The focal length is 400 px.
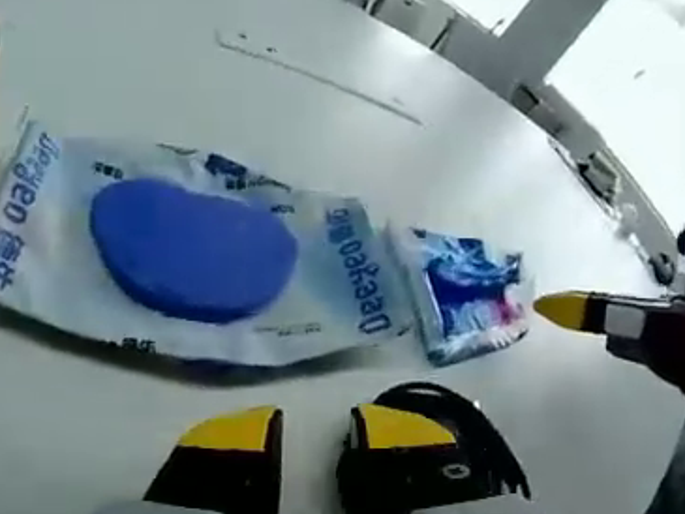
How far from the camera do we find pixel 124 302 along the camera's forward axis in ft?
0.47

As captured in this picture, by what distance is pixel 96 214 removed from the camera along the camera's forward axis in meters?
0.15

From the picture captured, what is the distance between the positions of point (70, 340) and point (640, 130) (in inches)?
108.39

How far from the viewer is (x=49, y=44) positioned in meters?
0.21

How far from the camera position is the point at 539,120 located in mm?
2118

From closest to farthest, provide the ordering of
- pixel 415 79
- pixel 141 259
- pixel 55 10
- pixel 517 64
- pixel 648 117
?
pixel 141 259 < pixel 55 10 < pixel 415 79 < pixel 648 117 < pixel 517 64

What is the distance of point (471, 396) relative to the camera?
0.23m

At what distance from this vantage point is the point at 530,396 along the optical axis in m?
0.27

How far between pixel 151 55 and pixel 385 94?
32.2cm

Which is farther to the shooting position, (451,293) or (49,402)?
(451,293)

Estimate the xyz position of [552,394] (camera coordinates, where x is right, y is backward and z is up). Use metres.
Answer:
(0.178, -0.286, -0.117)

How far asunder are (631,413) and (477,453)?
336mm

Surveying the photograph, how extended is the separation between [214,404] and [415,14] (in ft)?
11.64

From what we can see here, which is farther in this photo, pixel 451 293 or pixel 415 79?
pixel 415 79

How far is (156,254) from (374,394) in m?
0.13

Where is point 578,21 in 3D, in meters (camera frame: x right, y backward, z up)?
(1.768, -2.135, 1.671)

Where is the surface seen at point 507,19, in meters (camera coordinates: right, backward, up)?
(1.411, -2.659, 1.936)

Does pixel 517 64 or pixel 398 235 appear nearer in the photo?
pixel 398 235

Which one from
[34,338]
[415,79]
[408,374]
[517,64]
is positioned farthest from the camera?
[517,64]

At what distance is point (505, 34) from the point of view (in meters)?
2.67

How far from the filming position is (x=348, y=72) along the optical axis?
0.48 m

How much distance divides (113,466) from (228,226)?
12.7 centimetres

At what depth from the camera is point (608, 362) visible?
0.40 m
